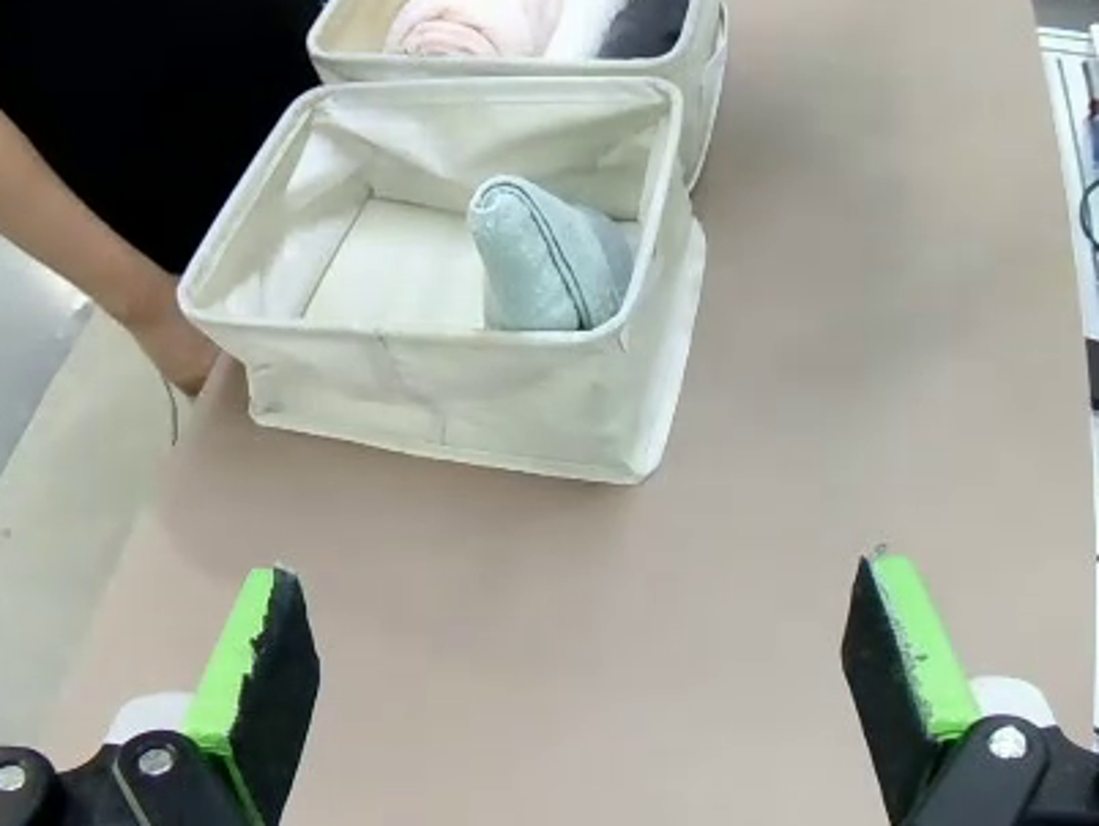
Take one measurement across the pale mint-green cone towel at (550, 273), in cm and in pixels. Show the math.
Physical size: about 7.1 cm
Opposite edges: (550, 195), (550, 329)
Size in the image = 329 - 195 = 134 px
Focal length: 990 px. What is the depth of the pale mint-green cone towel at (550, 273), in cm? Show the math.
Depth = focal length * physical size / size in the image = 990 * 7.1 / 134 = 52.5 cm
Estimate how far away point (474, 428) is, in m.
0.580
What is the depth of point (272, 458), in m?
0.630
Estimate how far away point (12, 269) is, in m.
2.184
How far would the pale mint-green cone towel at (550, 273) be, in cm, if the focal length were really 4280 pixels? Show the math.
Depth = focal length * physical size / size in the image = 4280 * 7.1 / 134 = 226.8 cm
